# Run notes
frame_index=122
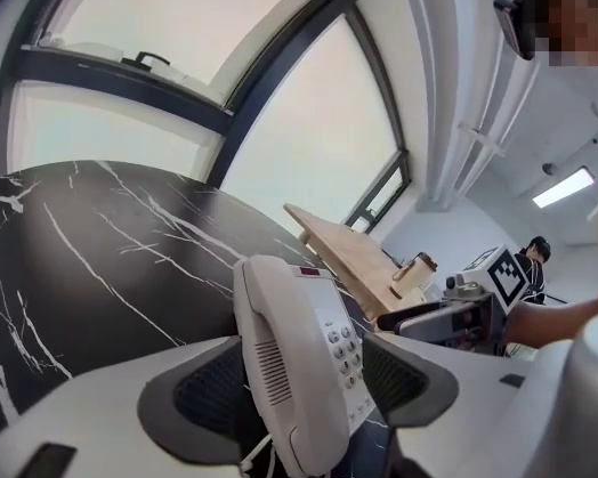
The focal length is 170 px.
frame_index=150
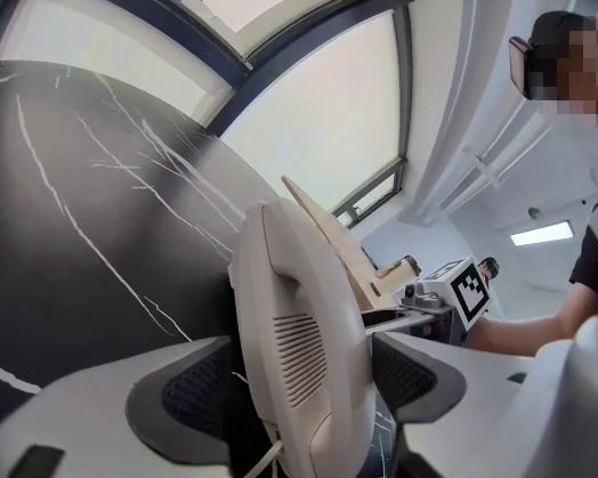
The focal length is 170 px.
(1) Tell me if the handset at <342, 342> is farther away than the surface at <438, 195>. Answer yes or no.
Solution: no
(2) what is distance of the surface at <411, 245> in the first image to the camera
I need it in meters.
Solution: The image puts the surface at <411, 245> in the first image at a depth of 2.94m.
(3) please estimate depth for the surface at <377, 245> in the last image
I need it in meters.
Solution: Seen from the camera, the surface at <377, 245> in the last image lies at a depth of 3.26m.
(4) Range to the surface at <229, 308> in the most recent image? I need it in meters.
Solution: The depth of the surface at <229, 308> in the most recent image is 0.13m.
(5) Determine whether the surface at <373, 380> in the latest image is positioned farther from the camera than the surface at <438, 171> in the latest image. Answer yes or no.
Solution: no
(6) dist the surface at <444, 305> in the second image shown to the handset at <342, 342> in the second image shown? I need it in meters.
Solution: From the surface at <444, 305> in the second image shown to the handset at <342, 342> in the second image shown it is 0.17m.
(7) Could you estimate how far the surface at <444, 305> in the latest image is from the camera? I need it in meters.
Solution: The depth at the surface at <444, 305> in the latest image is 0.15m.
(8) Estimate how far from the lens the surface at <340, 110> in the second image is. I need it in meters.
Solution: The distance between the lens and the surface at <340, 110> in the second image is 0.91m.
